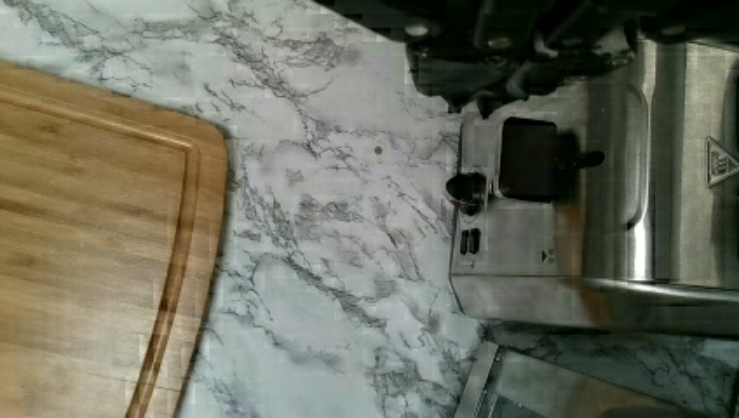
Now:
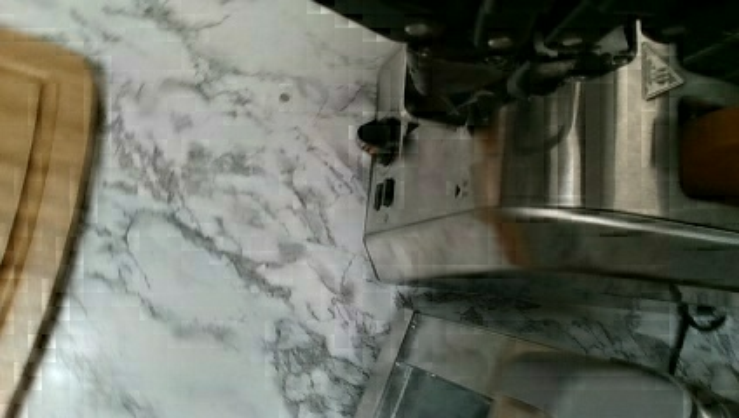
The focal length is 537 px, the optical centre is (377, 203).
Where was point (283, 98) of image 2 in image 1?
[377, 151]
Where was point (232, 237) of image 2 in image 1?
[336, 275]
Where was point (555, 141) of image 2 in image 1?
[630, 224]
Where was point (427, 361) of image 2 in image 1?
[511, 391]
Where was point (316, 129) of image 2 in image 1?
[405, 177]
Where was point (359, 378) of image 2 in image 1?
[447, 399]
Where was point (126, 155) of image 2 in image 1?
[251, 208]
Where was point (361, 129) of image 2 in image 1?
[448, 185]
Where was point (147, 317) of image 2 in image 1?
[270, 346]
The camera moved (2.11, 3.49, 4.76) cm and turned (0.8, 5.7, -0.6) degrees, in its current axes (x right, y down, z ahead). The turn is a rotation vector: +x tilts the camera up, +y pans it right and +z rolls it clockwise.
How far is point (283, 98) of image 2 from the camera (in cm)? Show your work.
In image 1: (377, 151)
Lens distortion: small
Corrected for the turn = (377, 151) rotated by (-0.8, -5.7, 0.6) degrees = (324, 158)
Shift in y = 158 - 98 = 60 px
Pixels from centre = 158 - 203 = -45 px
Depth = (focal length · move down - pixels from centre · move ahead) / shift = (537 · 3.49 - (-45) · 4.76) / 60 = (1874.13 - (-214.2)) / 60 = 2088.33 / 60 = 34.8 cm
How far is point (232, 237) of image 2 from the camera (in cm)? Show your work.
In image 1: (336, 275)
Lens distortion: small
Corrected for the turn = (336, 275) rotated by (-0.8, -5.7, 0.6) degrees = (281, 283)
Shift in x = 281 - 232 = 49 px
Pixels from centre = 281 - 377 = -96 px
Depth = (focal length · move right - pixels from centre · move ahead) / shift = (537 · 2.11 - (-96) · 4.76) / 49 = (1133.07 - (-456.96)) / 49 = 1590.03 / 49 = 32.4 cm
